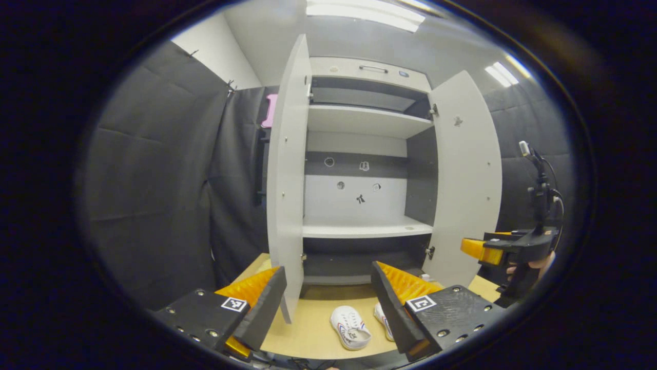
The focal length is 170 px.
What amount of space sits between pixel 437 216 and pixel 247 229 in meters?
0.894

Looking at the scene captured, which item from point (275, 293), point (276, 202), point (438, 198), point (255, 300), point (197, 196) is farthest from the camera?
point (197, 196)

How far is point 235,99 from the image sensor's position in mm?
787

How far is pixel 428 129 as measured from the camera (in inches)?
21.87

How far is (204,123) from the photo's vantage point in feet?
2.354

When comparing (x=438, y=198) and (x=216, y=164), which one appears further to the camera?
(x=216, y=164)

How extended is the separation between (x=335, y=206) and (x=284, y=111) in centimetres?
55.3

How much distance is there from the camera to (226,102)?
765mm

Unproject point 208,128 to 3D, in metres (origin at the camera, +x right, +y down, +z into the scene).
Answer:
(-0.714, -0.389, 0.723)

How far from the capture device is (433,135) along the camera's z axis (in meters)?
0.526

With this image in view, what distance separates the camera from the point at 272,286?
0.112 metres

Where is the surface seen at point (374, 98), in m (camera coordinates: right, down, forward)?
(0.220, -0.478, 0.664)

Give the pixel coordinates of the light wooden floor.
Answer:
(313, 334)

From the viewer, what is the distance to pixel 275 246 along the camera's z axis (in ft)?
0.738

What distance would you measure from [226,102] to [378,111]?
92.0 centimetres

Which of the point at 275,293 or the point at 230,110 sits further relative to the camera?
the point at 230,110

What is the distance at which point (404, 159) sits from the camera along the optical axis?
2.447 feet

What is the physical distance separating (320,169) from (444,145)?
0.521 m
